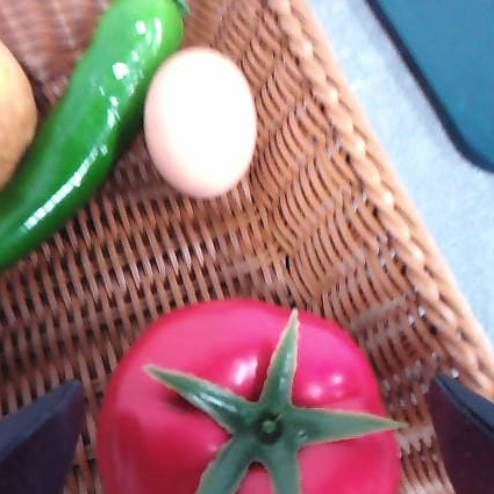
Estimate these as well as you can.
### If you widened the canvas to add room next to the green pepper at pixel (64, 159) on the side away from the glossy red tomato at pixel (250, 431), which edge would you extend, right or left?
left

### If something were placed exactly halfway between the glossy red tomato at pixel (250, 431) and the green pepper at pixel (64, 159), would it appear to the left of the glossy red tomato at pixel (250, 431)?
yes

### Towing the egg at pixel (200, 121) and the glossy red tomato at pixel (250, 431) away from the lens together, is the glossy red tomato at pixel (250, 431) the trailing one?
yes

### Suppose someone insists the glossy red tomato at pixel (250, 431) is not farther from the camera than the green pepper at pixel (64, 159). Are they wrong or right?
right

